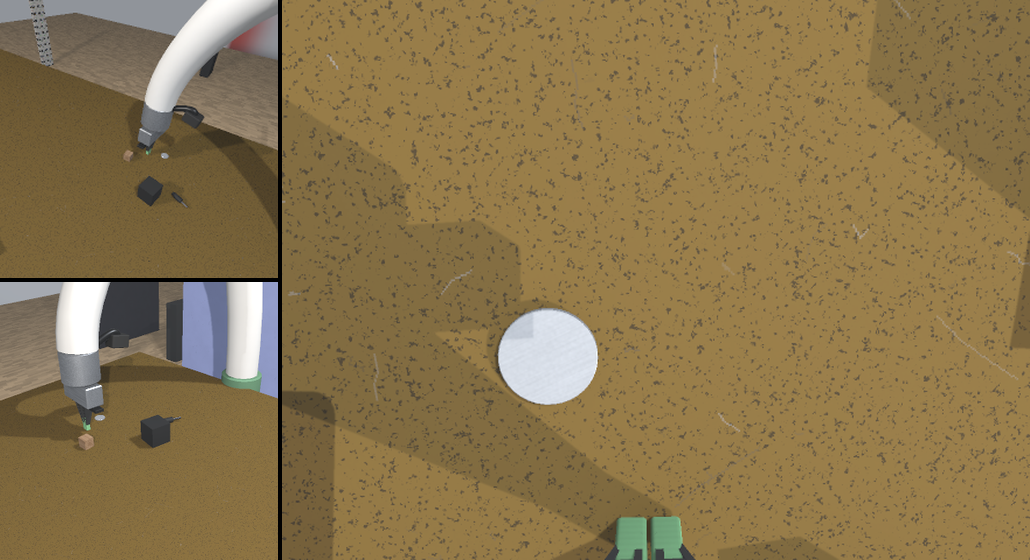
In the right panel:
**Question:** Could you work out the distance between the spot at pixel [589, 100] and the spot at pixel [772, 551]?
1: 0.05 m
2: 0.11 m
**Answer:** 2

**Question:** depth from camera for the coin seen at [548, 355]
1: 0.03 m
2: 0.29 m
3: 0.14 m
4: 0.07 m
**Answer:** 3

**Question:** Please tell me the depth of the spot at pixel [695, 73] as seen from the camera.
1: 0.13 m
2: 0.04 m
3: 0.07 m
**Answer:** 1

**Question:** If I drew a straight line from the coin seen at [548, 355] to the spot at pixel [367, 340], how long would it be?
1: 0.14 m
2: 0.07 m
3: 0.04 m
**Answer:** 3

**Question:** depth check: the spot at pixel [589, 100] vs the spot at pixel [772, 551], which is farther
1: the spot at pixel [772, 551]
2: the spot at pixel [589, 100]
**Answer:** 1

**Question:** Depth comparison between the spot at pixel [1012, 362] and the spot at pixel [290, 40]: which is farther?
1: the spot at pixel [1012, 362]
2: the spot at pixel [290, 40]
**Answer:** 1

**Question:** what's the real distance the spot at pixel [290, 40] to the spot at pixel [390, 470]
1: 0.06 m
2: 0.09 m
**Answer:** 2

